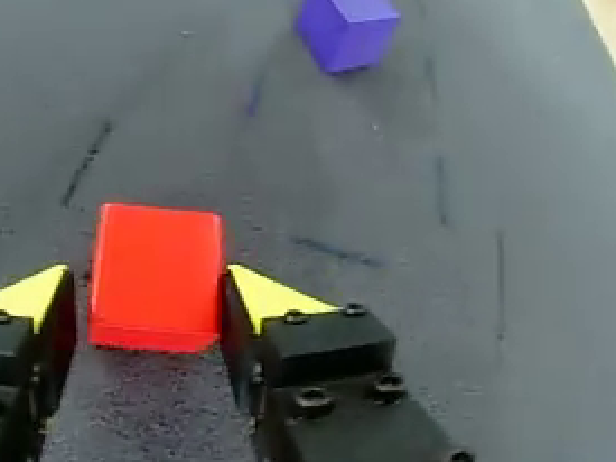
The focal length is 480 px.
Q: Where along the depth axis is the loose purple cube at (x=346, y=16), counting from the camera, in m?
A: 0.171
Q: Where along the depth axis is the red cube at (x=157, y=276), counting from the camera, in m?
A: 0.101
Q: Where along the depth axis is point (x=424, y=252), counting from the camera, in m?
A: 0.173
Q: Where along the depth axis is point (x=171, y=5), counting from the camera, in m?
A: 0.181
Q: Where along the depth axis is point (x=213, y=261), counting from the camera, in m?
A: 0.108
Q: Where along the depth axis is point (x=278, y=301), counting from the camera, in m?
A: 0.094
